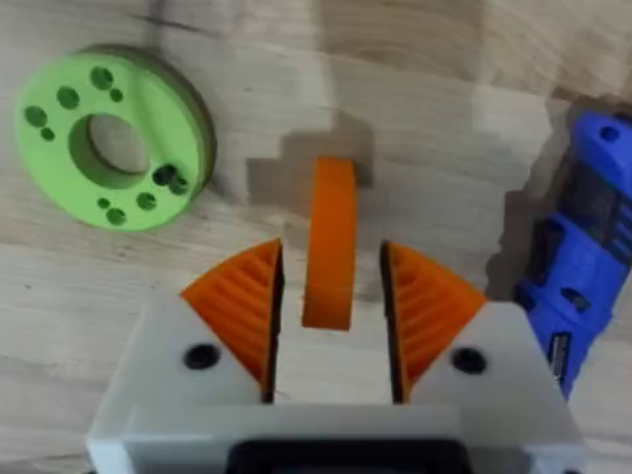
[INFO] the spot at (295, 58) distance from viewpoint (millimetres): 223
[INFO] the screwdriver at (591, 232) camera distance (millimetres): 225
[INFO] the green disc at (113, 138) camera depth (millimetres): 244
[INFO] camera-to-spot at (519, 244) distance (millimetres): 270
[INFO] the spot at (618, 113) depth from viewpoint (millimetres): 213
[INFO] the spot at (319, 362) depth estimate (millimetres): 319
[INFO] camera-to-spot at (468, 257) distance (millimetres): 275
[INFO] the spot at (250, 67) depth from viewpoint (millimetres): 226
